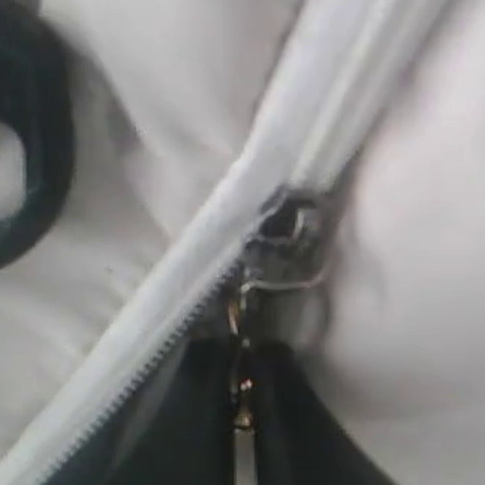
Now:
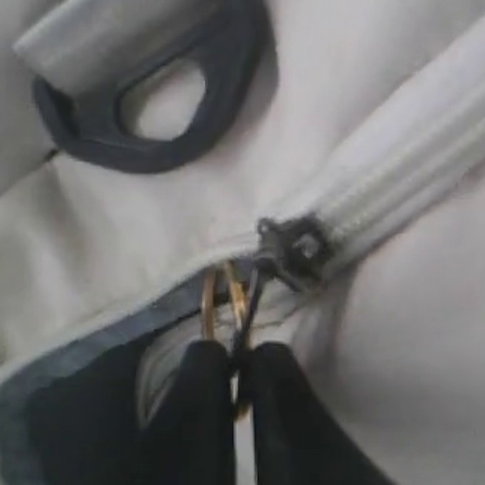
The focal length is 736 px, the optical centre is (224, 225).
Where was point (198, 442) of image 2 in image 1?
on the gripper
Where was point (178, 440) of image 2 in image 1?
on the gripper
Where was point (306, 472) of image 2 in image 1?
on the gripper
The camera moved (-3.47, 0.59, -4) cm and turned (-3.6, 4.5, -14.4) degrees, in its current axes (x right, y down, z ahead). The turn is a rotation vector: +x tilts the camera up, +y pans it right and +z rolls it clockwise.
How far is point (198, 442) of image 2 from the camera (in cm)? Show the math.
Match in image 1: it moves with the camera, so can't triangulate
Estimated depth ≈ 9.0 cm
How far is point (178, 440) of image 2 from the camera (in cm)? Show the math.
Match in image 1: it moves with the camera, so can't triangulate
Estimated depth ≈ 8.9 cm
